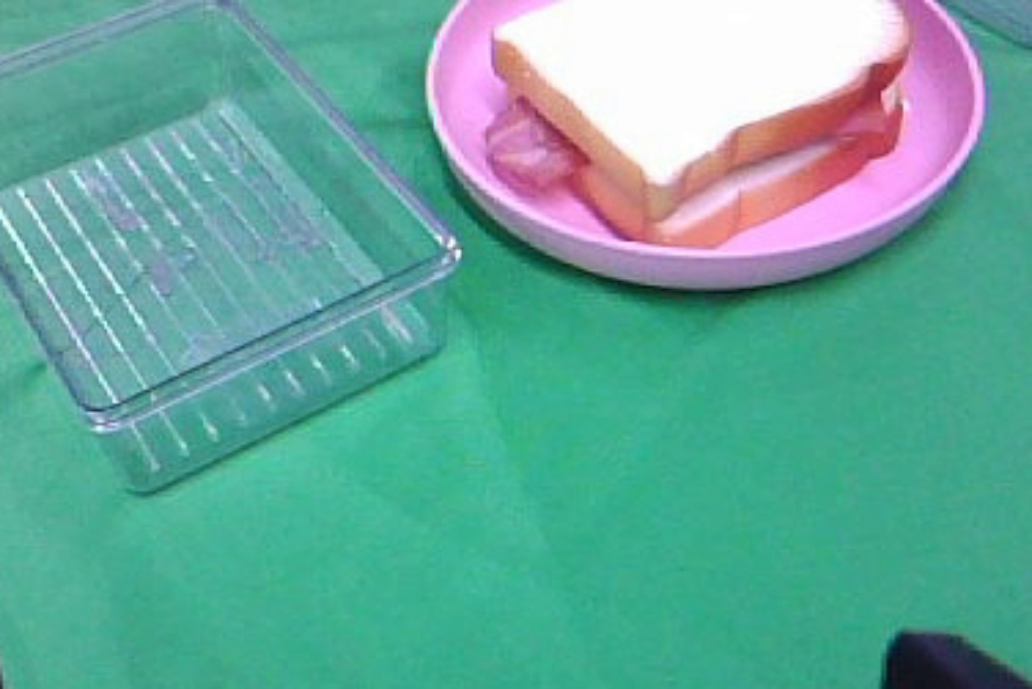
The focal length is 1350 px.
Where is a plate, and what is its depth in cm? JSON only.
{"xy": [846, 220], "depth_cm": 50.2}
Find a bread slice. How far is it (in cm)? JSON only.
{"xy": [712, 61], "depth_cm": 49.5}
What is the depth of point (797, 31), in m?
0.505
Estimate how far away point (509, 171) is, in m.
0.513
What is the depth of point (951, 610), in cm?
40.3
